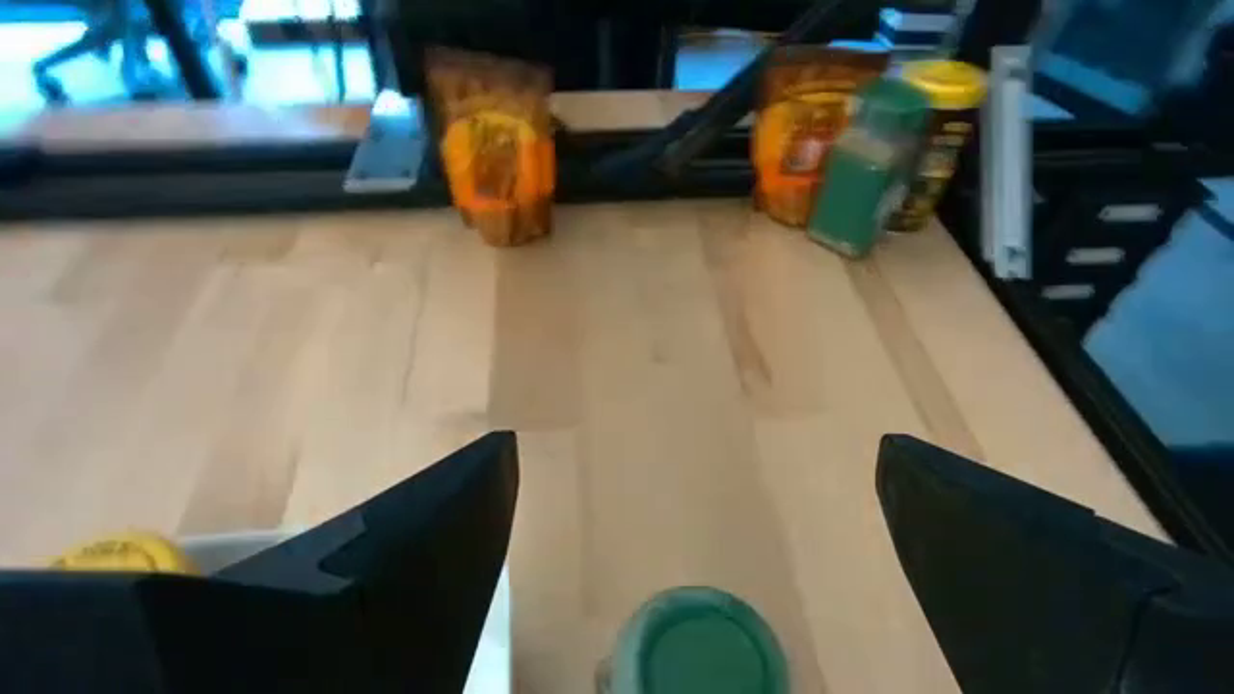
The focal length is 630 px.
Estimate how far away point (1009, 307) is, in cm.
40.9
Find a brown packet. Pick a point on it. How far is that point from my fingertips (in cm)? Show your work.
Where the fingertips would meet: pixel (680, 462), depth ≈ 11.0 cm
Brown packet: pixel (490, 89), depth ≈ 36.6 cm
Ahead = object depth - fingertip depth = 36.6 - 11.0 = 25.6 cm
Right of the fingertips ≈ -8.8 cm
Down from the fingertips ≈ -17.4 cm
Straight-line distance = √(ahead² + right² + down²) = √(25.6² + (-8.8)² + (-17.4)²) = 32.2 cm
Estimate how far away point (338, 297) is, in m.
0.39
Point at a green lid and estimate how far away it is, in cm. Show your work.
Position in the image: (697, 644)
Edges: (619, 640), (776, 640)
Apparent size = 776 - 619 = 157 px
Physical size ≈ 4.0 cm
Distance from the camera = focal length · physical size / apparent size = 630 · 4.0 / 157 = 16.1 cm
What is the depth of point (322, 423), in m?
0.33
